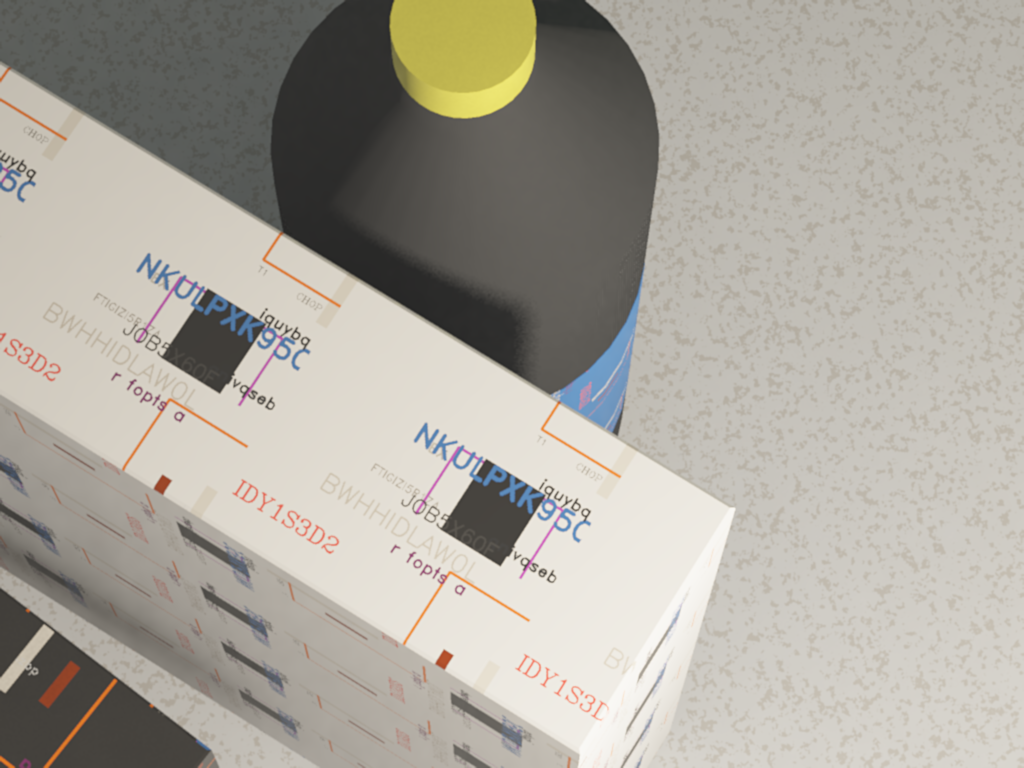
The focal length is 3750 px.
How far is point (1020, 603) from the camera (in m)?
1.058
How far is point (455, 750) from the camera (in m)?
0.857
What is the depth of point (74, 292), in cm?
78.1
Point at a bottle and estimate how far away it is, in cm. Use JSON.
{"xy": [481, 177], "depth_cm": 80.1}
